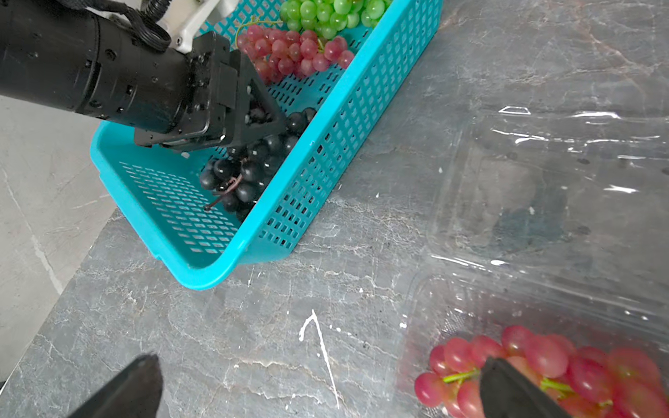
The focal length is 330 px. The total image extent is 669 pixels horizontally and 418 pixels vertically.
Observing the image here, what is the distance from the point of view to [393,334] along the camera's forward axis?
25.8cm

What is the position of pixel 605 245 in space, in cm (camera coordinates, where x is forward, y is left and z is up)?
(22.4, -17.7, -2.1)

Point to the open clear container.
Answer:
(432, 296)

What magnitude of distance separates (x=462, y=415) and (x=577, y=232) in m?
0.137

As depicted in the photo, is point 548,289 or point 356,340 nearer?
point 548,289

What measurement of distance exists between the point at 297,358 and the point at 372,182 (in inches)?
6.09

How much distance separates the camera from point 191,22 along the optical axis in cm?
22.7

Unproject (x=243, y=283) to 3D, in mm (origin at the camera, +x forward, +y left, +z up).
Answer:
(327, 90, -67)

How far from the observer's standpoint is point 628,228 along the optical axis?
222mm

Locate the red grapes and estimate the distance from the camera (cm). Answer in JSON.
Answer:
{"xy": [548, 358], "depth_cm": 17.6}

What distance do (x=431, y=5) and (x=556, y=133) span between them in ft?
0.475

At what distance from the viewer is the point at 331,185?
1.007 ft

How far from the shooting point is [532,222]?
9.65 inches

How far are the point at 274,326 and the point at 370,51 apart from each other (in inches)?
8.89

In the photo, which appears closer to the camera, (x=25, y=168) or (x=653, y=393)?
(x=653, y=393)

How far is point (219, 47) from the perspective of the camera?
21.0 centimetres

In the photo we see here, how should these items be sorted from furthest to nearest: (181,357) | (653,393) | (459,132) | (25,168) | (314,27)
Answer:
(25,168)
(314,27)
(181,357)
(459,132)
(653,393)

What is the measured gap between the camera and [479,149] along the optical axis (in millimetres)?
277

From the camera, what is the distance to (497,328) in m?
0.233
